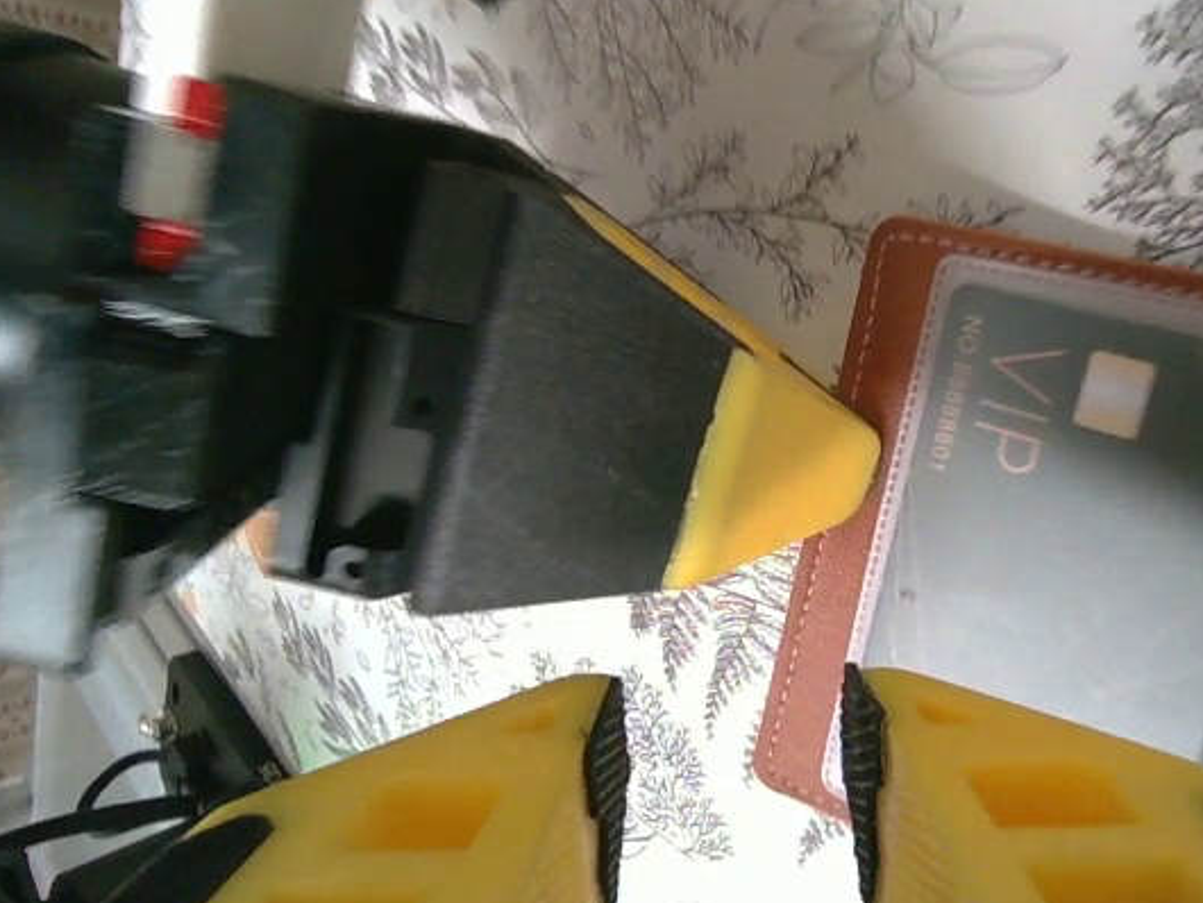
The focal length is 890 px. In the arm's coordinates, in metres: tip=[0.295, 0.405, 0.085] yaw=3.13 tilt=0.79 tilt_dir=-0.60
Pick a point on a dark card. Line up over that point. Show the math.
Dark card: at (1126, 511)
Where the gripper would land: (974, 587)
Gap right in the picture ≈ 0.022 m
Gap up in the picture ≈ 0.014 m
Picture right, in the arm's axes = (cos(yaw), sin(yaw)) = (cos(3.13), sin(3.13)) = (-1.000, 0.012)
Picture up, in the arm's axes = (-sin(yaw), cos(yaw)) = (-0.012, -1.000)
Move = gap right * picture right + gap up * picture up = 0.022 * (-1.000, 0.012) + 0.014 * (-0.012, -1.000) = (-0.022, -0.014) m
Goal = tip + move = (0.295, 0.405) + (-0.022, -0.014) = (0.273, 0.391) m
Length of the move = sqrt((-0.022)^2 + (-0.014)^2) = 0.026 m
Lined up before moving (within 0.02 m)? 0.026 >= 0.02, so no
